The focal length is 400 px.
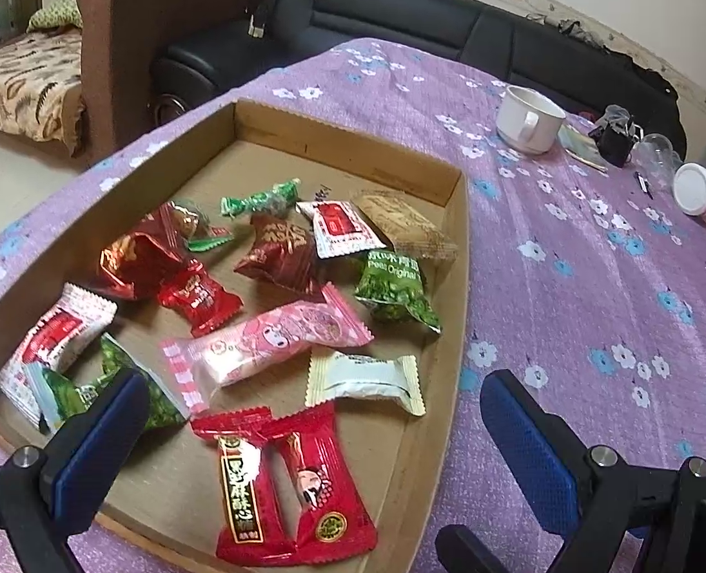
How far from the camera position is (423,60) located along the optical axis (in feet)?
1.99

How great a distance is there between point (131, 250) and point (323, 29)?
1.48 meters

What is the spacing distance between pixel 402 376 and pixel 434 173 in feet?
0.58

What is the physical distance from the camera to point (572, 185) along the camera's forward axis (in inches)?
15.80

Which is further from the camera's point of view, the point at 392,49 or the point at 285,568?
the point at 392,49

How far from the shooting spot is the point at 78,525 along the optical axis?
0.184 ft

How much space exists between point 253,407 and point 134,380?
81 mm

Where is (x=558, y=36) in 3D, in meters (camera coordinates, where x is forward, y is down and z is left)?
(1.147, -0.925, -0.819)

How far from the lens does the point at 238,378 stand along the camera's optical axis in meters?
0.16

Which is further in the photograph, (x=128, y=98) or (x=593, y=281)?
(x=128, y=98)

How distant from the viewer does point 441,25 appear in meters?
1.22

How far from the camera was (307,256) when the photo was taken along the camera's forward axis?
0.20m

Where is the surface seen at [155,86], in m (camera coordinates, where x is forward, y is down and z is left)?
(1.112, -0.682, 0.669)

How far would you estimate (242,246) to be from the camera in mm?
228

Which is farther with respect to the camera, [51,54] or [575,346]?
[51,54]

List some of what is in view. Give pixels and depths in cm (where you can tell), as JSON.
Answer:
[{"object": "white lidded cup", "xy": [700, 191]}, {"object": "shallow cardboard tray", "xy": [455, 317], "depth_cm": 19.8}, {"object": "pink pack", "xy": [268, 349], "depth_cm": 16.7}, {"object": "white mug", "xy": [529, 120], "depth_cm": 38.2}, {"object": "white pack", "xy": [362, 381], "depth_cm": 17.1}, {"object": "black sofa", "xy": [384, 14], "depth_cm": 124.9}]

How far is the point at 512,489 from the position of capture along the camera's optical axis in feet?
0.56

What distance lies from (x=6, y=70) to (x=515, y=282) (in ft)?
7.14
